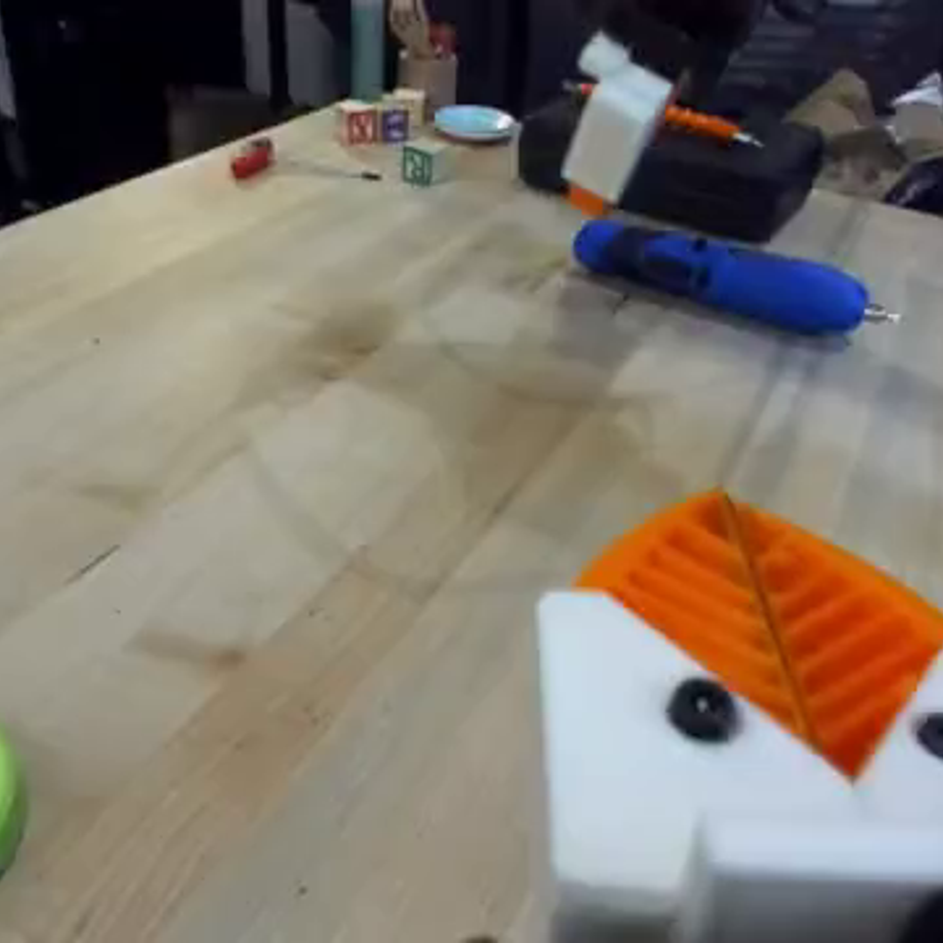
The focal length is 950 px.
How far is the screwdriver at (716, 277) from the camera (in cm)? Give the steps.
Actual size ≈ 23.6 cm
Endpoints: (576, 247), (896, 316)
Apparent size = √((896 − 576)² + (316 − 247)²) = 327 px
Depth = focal length × actual size ÷ apparent size = 950 × 23.6 ÷ 327 = 68.6 cm
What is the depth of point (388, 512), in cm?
45.9
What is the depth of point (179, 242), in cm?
69.7
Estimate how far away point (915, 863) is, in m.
0.082
